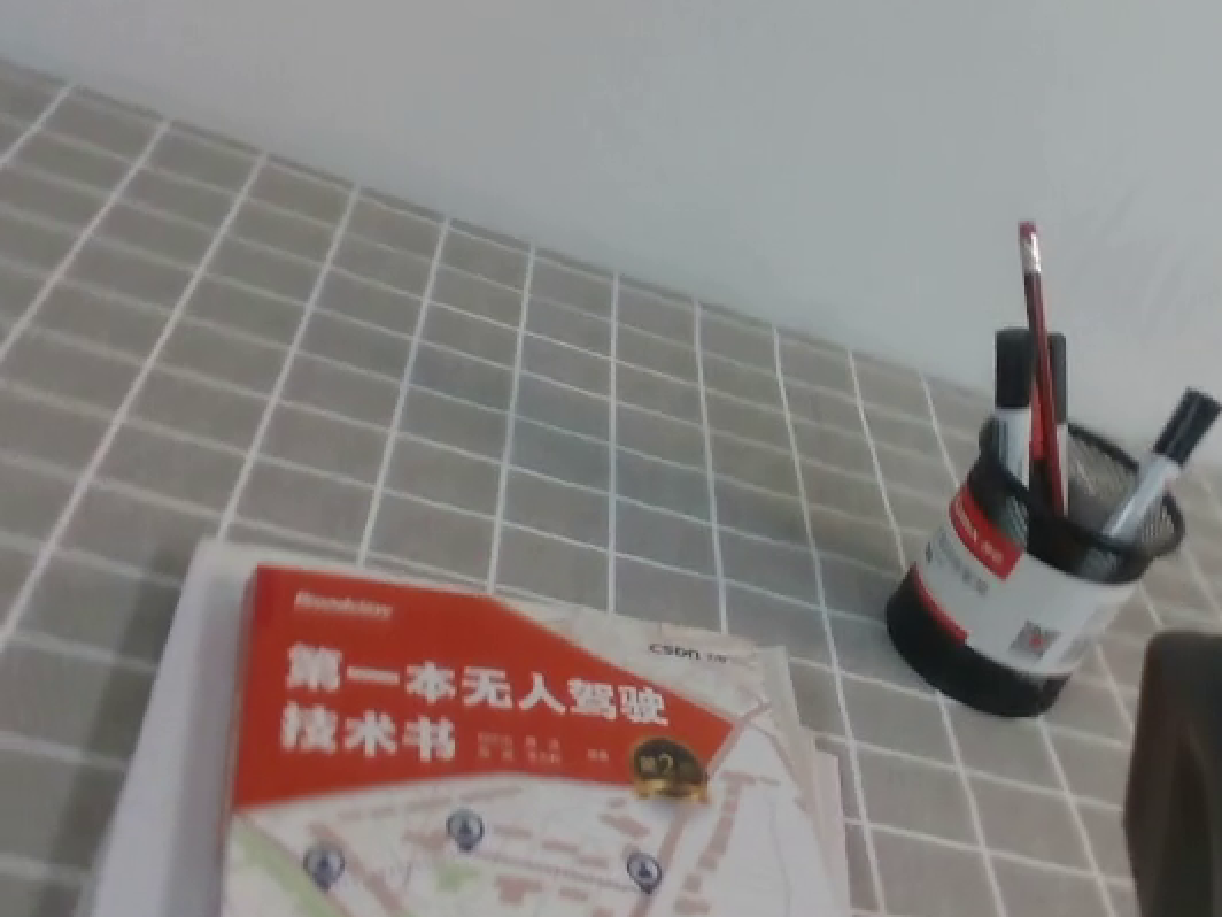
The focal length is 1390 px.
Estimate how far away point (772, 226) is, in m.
0.76
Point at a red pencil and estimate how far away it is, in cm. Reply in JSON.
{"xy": [1043, 364], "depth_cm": 54.5}
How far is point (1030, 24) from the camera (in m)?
0.70
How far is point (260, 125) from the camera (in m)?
0.71
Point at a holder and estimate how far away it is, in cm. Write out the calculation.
Position in the image: (1027, 587)
Endpoints: (926, 679), (1114, 444)
Span in the image = √((1114 − 926)² + (679 − 444)²) = 301 px
True span ≈ 12.5 cm
Distance = focal length × true span / span in the image = 1390 × 12.5 / 301 = 57.7 cm
